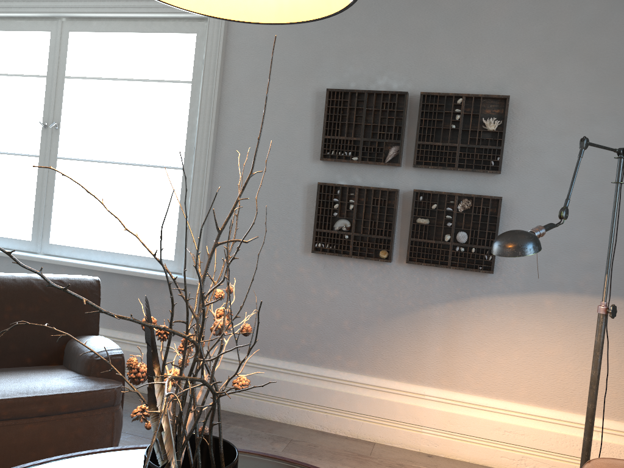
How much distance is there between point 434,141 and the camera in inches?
119

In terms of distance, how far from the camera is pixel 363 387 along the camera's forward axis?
3.11 meters

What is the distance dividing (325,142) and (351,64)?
48 centimetres

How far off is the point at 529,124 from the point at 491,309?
1017 mm

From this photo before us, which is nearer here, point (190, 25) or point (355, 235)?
point (355, 235)

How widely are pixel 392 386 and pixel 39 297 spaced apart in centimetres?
193

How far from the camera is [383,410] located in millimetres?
3056

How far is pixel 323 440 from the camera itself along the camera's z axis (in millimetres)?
3022

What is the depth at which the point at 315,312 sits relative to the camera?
10.5 ft

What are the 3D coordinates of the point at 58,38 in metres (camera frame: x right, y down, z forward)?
(-1.75, -1.33, 3.73)

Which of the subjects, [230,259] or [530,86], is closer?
[230,259]

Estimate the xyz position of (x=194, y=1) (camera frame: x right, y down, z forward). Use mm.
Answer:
(-264, -513, 1211)

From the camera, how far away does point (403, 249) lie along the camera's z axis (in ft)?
10.1

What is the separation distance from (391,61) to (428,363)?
68.0 inches

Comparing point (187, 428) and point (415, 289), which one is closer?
point (187, 428)

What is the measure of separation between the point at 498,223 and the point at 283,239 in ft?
4.05

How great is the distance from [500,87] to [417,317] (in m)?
1.34

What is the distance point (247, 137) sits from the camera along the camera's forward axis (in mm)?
3328

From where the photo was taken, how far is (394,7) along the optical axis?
310 centimetres

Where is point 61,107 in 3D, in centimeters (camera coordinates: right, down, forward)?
(-173, -85, 373)

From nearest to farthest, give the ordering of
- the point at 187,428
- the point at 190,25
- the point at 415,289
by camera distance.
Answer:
1. the point at 187,428
2. the point at 415,289
3. the point at 190,25

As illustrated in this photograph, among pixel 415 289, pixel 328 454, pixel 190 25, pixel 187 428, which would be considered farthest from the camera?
pixel 190 25

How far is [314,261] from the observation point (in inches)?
127
